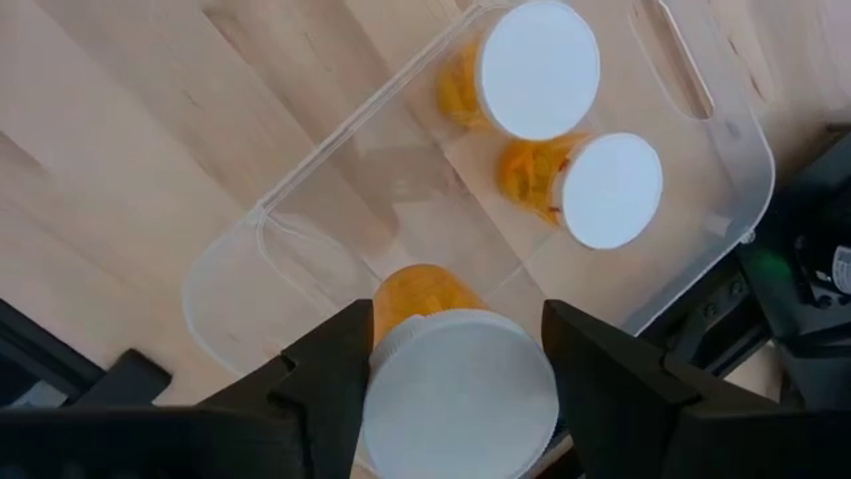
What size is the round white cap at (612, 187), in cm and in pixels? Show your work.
Actual size ~ 4.2 cm
Opposite edges: (612, 135), (612, 248)
Apparent size = 248 - 135 = 113 px
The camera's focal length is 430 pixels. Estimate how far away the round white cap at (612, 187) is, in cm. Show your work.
Distance = focal length * actual size / apparent size = 430 * 4.2 / 113 = 16.0 cm
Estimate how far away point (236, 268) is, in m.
0.20
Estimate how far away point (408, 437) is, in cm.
8.8
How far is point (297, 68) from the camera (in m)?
0.19
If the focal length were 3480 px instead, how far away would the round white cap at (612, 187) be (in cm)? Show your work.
Distance = focal length * actual size / apparent size = 3480 * 4.2 / 113 = 129.3 cm
